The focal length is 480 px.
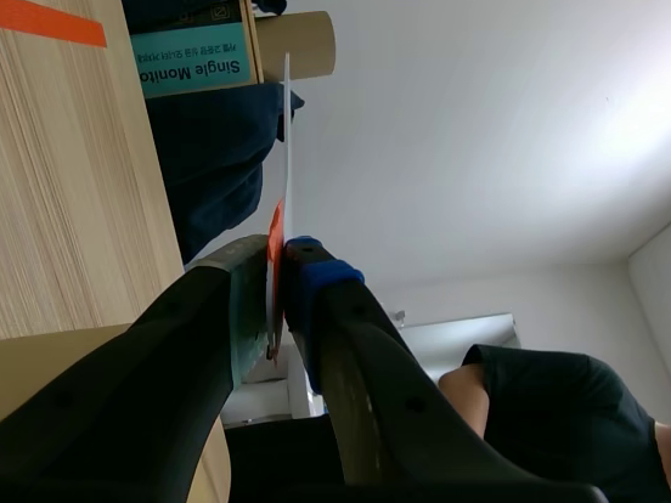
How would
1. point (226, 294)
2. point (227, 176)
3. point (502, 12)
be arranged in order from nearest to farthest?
1. point (226, 294)
2. point (227, 176)
3. point (502, 12)

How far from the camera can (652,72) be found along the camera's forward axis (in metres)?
1.23

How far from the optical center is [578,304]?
7.899 feet

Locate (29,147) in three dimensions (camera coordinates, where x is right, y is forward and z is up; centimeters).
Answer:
(-18.3, 27.6, 6.2)

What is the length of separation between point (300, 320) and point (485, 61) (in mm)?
1209

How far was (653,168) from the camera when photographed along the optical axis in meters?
1.65

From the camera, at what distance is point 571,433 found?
0.71 metres

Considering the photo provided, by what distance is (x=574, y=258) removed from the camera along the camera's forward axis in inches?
91.83

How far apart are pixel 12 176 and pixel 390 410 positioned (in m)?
0.28

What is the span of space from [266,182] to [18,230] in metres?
1.28

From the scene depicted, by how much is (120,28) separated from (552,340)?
2.41 meters

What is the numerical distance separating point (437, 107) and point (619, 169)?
0.79 meters

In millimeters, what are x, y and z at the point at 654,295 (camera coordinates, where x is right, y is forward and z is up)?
(1494, 2240, -208)

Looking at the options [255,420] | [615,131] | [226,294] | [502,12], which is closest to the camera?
[226,294]

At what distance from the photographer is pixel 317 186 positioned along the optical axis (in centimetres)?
158.2

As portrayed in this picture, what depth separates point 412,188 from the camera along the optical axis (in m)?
1.65

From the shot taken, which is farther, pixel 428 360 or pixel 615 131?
pixel 428 360

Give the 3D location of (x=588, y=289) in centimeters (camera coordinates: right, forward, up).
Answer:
(128.2, 242.3, -19.4)

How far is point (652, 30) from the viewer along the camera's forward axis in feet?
3.64

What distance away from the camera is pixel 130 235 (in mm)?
403

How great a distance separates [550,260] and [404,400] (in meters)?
2.50

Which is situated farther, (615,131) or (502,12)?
(615,131)
